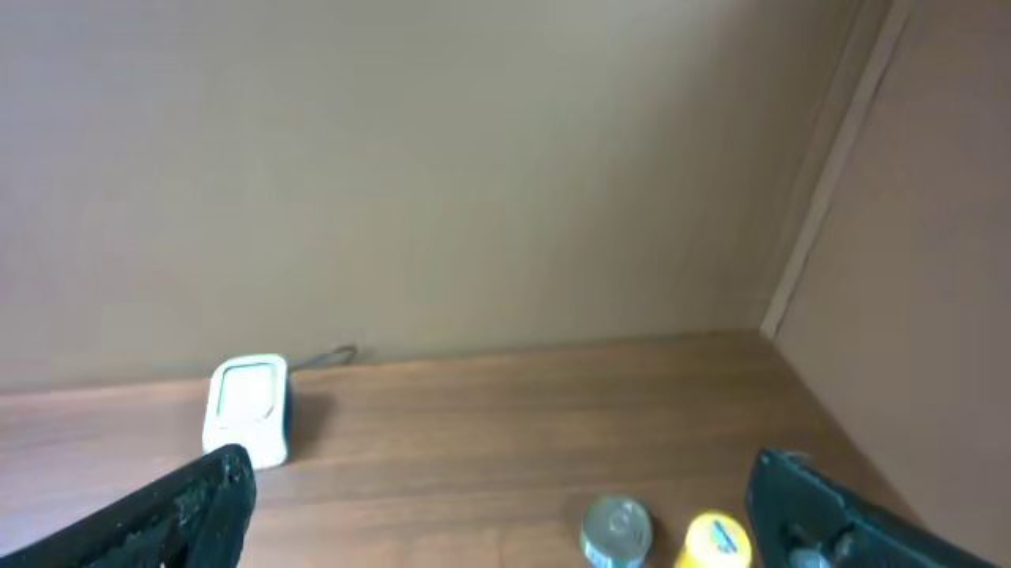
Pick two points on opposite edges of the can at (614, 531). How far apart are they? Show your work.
True size ≈ 7.3 cm
Edge pixels: (582, 531), (651, 531)
Apparent size = 651 − 582 = 69 px
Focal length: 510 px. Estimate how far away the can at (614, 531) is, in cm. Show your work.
Distance = focal length × true size / apparent size = 510 × 7.3 / 69 = 54.0 cm
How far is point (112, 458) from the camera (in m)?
0.657
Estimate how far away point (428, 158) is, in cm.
64.0
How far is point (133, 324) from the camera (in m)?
0.720
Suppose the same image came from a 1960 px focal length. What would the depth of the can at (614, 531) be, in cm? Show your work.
Distance = focal length × true size / apparent size = 1960 × 7.3 / 69 = 207.4 cm
